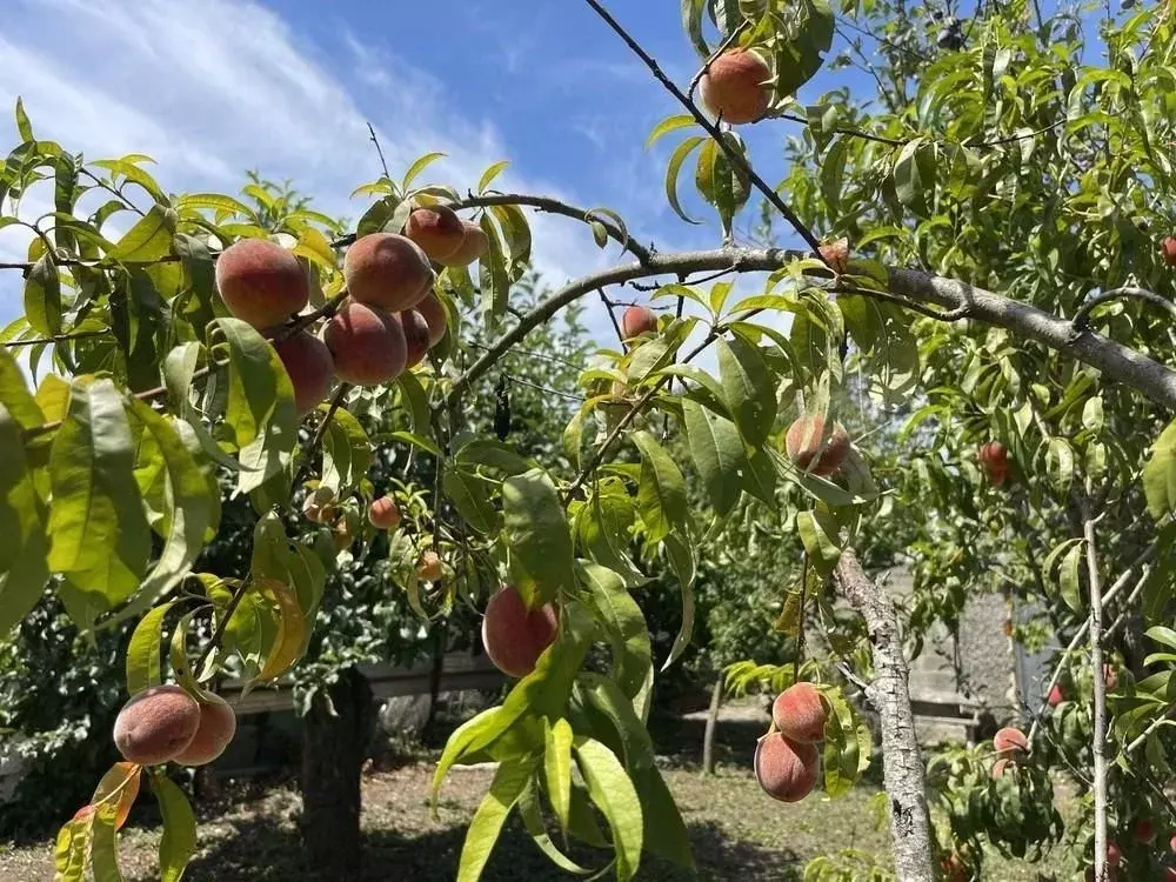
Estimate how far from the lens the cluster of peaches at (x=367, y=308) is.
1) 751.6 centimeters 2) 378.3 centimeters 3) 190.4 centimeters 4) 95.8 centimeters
4
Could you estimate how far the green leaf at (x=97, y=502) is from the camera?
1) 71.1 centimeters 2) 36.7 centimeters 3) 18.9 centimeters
1
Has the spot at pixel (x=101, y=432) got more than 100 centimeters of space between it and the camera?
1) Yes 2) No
2
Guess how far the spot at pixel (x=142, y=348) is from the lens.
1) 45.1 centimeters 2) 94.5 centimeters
2
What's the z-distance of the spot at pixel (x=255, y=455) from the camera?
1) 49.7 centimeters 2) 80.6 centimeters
2
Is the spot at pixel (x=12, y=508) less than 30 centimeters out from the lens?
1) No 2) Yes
1
